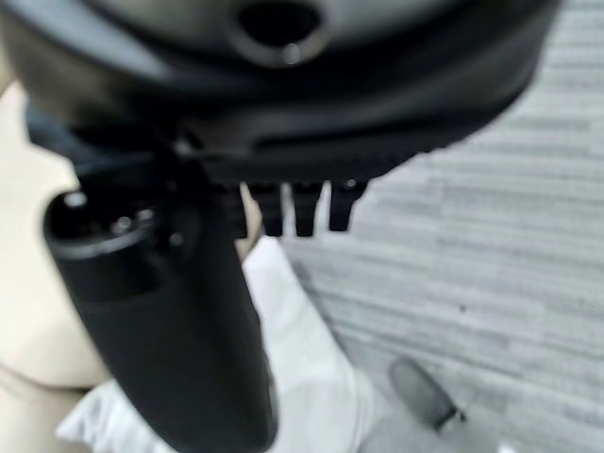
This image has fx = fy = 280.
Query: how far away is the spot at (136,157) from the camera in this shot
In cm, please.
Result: The depth is 5.2 centimetres.
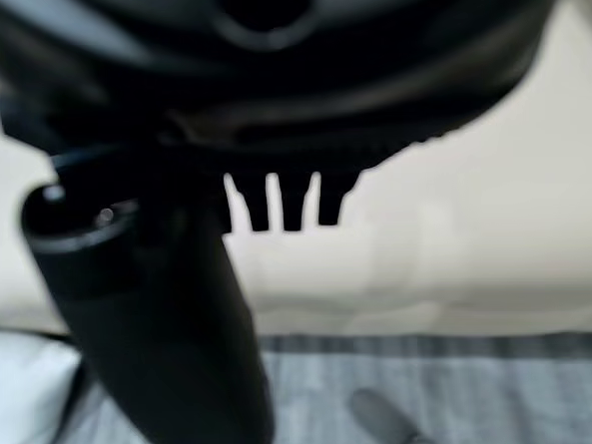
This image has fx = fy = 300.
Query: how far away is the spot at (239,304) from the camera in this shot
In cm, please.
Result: The depth is 7.2 centimetres.
